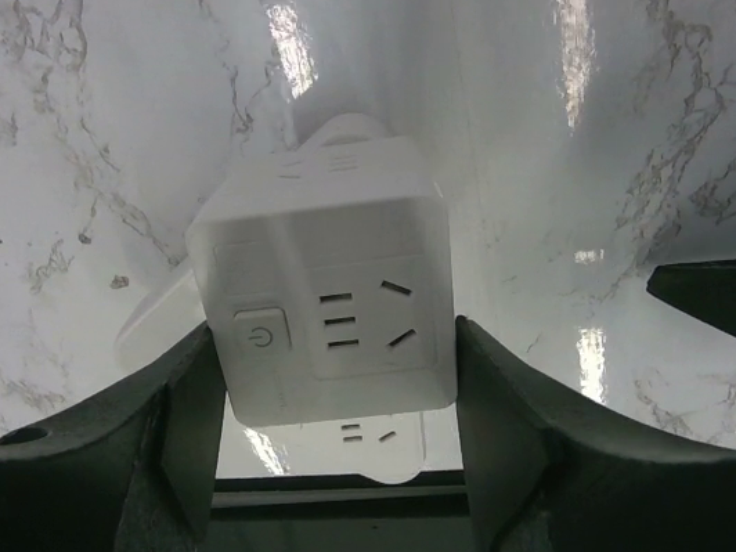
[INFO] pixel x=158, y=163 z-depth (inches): 8.5
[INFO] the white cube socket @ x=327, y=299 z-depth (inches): 4.9
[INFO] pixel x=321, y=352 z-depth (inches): 5.2
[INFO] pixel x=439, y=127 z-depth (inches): 7.7
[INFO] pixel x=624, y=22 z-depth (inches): 6.8
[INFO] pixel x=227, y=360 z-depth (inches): 5.2
